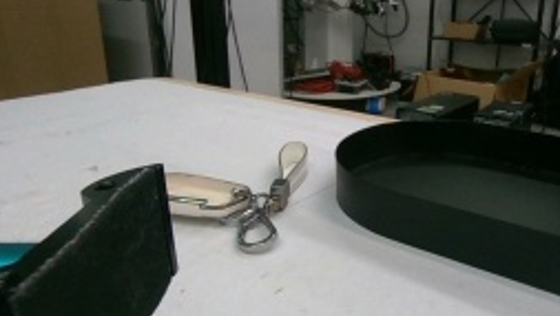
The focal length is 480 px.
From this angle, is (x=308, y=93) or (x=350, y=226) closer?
(x=350, y=226)

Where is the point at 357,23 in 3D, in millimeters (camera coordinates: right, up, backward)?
(494, 853, -3010)

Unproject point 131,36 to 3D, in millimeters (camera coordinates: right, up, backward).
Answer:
(-536, 449, -1869)

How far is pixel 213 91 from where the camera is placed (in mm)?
651

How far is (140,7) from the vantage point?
1790mm

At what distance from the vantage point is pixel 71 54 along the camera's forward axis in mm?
1646

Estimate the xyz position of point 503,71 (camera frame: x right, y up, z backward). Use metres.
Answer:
(1.257, 0.489, -2.566)

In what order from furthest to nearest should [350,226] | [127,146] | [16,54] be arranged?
[16,54] → [127,146] → [350,226]

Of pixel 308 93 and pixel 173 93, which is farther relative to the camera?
pixel 308 93

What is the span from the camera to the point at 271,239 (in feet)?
0.853

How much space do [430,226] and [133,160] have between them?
0.831 feet

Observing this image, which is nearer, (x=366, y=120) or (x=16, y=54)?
(x=366, y=120)

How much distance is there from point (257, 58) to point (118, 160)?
5.929 feet

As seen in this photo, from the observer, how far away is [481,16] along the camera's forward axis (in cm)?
272.9

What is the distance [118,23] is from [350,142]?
5.692ft

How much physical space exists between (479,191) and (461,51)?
2.707 m

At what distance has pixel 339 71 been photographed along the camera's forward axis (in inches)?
109.58

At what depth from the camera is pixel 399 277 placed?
0.225 meters

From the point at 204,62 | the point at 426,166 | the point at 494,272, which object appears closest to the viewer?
the point at 494,272

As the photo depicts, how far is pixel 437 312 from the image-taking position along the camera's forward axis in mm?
199

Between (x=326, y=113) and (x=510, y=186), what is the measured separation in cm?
24.3

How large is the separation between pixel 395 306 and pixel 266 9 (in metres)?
2.047

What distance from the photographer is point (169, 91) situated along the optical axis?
0.659m
